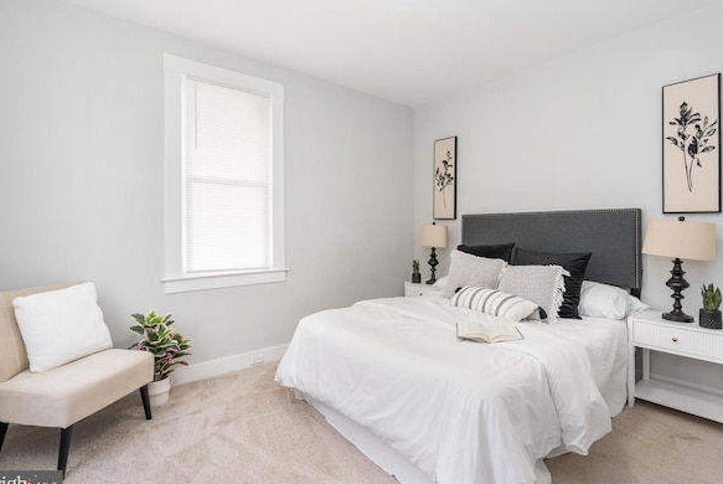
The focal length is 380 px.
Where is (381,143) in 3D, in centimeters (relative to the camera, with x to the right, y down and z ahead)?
(23, -115, 435)

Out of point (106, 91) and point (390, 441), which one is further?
point (106, 91)

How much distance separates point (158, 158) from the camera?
115 inches

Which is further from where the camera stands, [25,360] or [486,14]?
[486,14]

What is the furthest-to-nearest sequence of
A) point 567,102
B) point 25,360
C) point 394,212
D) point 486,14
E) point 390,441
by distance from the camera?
point 394,212 > point 567,102 > point 486,14 > point 25,360 > point 390,441

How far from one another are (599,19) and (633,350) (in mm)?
2334

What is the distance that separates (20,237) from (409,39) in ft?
9.94

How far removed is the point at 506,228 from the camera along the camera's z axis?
11.8 feet

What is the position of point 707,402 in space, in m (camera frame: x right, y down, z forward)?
(2.24, 1.04, 2.40)

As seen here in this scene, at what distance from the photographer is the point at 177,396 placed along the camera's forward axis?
2.84 meters

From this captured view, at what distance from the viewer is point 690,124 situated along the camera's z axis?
253 centimetres

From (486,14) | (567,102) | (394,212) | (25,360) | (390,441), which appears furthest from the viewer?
(394,212)

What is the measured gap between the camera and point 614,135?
2.92m

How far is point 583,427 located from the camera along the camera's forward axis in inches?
67.9

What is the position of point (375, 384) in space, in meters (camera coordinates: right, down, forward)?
(0.07, 0.73, 1.96)

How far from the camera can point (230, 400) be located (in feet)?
9.07

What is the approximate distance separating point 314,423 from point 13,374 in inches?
64.9

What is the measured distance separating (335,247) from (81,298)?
86.0 inches

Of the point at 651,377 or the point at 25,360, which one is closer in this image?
the point at 25,360

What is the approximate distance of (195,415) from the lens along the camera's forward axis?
2.55 metres

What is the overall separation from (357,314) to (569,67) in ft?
9.06

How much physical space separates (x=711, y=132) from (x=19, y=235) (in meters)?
4.54

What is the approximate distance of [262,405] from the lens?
8.82 feet
